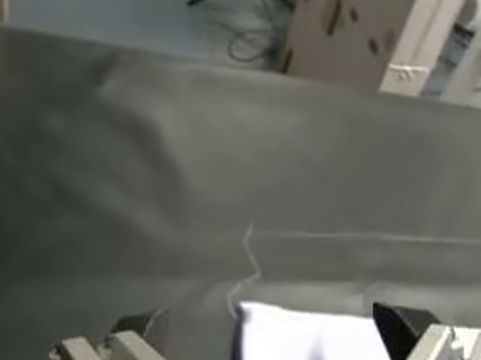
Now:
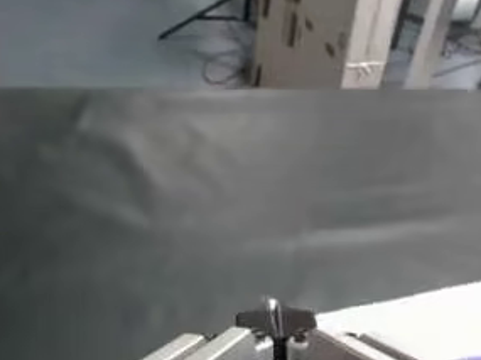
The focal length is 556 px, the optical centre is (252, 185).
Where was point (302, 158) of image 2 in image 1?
[376, 179]
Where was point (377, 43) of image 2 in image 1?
[426, 47]
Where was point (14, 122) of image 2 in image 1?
[19, 73]
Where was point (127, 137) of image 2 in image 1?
[160, 116]
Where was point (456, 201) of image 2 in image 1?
out of view
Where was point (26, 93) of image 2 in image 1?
[40, 38]
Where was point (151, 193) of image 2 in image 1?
[183, 197]
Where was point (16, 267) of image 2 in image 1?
out of view
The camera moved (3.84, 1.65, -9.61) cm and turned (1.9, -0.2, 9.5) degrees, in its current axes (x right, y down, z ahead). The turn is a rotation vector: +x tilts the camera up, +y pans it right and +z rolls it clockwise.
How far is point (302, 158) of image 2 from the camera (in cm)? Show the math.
Match in image 1: (376, 179)
Lens distortion: small
Without the rotation = (376, 179) rotated by (-1.9, 0.2, -9.5) degrees = (377, 177)
Disparity in x = 377 - 302 = 75 px
Pixels from centre = 377 - 252 = 125 px
Depth = (focal length · move right - pixels from centre · move ahead) / disparity = (556 · 3.84 - 125 · (-9.61)) / 75 = (2135.04 - (-1201.25)) / 75 = 3336.29 / 75 = 44.5 cm
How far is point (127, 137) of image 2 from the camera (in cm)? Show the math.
Match in image 1: (160, 116)
Lens distortion: small
Without the rotation = (160, 116) rotated by (-1.9, 0.2, -9.5) degrees = (154, 150)
Disparity in x = 154 - 127 = 27 px
Pixels from centre = 154 - 252 = -98 px
Depth = (focal length · move right - pixels from centre · move ahead) / disparity = (556 · 3.84 - (-98) · (-9.61)) / 27 = (2135.04 - 941.78) / 27 = 1193.26 / 27 = 44.2 cm
